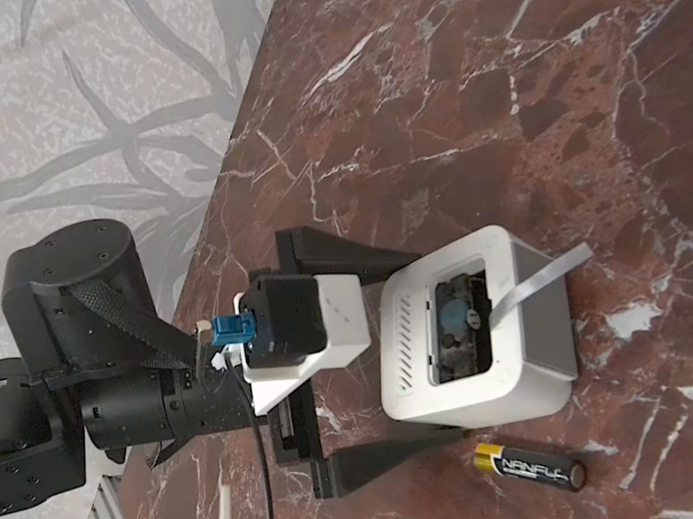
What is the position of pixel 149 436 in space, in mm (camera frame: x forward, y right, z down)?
(297, -112, 94)

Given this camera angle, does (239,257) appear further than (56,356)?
Yes

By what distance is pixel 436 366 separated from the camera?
305 mm

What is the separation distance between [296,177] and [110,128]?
309mm

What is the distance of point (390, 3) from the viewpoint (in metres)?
0.531

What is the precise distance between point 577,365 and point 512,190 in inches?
4.26

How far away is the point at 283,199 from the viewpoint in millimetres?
574

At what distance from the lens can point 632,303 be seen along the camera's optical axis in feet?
0.940

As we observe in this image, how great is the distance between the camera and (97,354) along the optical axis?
263 millimetres

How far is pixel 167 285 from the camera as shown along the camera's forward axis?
768 mm

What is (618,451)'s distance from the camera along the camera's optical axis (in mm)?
266

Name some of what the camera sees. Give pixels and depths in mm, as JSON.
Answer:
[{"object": "battery", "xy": [530, 468], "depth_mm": 275}, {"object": "alarm", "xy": [479, 334], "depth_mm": 297}]

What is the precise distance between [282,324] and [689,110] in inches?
8.28

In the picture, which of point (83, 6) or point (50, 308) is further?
point (83, 6)

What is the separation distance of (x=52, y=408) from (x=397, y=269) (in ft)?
0.692

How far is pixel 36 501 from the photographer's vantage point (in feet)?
0.891

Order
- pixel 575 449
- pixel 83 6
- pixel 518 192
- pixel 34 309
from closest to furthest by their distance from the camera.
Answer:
1. pixel 34 309
2. pixel 575 449
3. pixel 518 192
4. pixel 83 6

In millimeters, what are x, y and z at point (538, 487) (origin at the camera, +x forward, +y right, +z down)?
(285, 89, 103)
